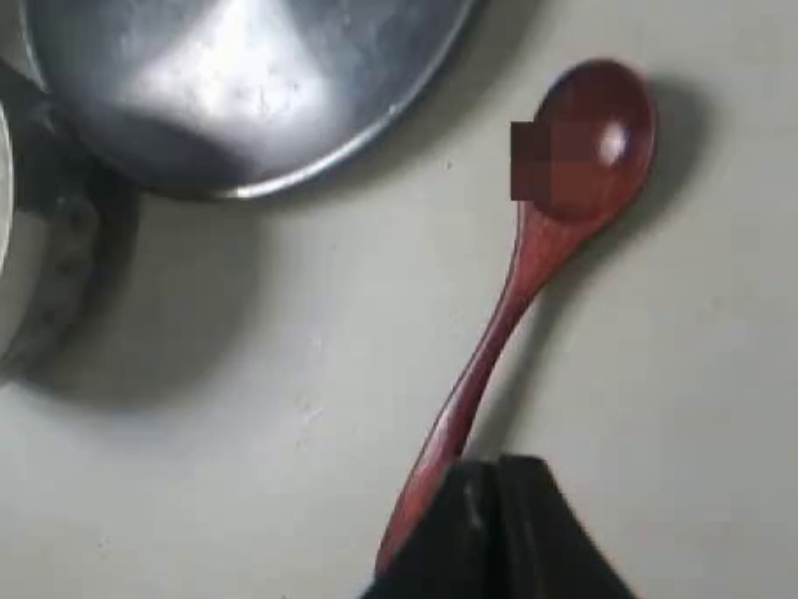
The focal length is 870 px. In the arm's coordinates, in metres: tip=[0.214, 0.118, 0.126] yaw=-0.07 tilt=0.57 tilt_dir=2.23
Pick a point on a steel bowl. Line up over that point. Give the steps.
Steel bowl: at (226, 46)
Going straight down, the gripper lands at: (679, 432)
Offset right in the image ≈ -0.162 m
Offset up in the image ≈ 0.128 m
Image right, in the arm's axes = (cos(yaw), sin(yaw)) = (cos(-0.07), sin(-0.07)) = (0.998, -0.070)
Image up, in the arm's axes = (-sin(yaw), cos(yaw)) = (0.070, 0.998)
Move = offset right · image right + offset up · image up = -0.162 · (0.998, -0.070) + 0.128 · (0.070, 0.998) = (-0.153, 0.139) m
Target = tip + move = (0.214, 0.118) + (-0.153, 0.139) = (0.061, 0.257) m
Distance to move = √((-0.153)² + 0.139²) = 0.207 m
Lined up already (within 0.02 m)? 0.207 ≥ 0.02, so no
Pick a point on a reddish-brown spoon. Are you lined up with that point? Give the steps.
Reddish-brown spoon: at (582, 157)
Going straight down, the gripper lands at: (679, 432)
Offset right in the image ≈ -0.025 m
Offset up in the image ≈ 0.076 m
Image right, in the arm's axes = (cos(yaw), sin(yaw)) = (cos(-0.07), sin(-0.07)) = (0.998, -0.070)
Image up, in the arm's axes = (-sin(yaw), cos(yaw)) = (0.070, 0.998)
Move = offset right · image right + offset up · image up = -0.025 · (0.998, -0.070) + 0.076 · (0.070, 0.998) = (-0.020, 0.078) m
Target = tip + move = (0.214, 0.118) + (-0.020, 0.078) = (0.194, 0.196) m
Distance to move = √((-0.020)² + 0.078²) = 0.081 m
Lined up (within 0.02 m)? 0.081 ≥ 0.02, so no
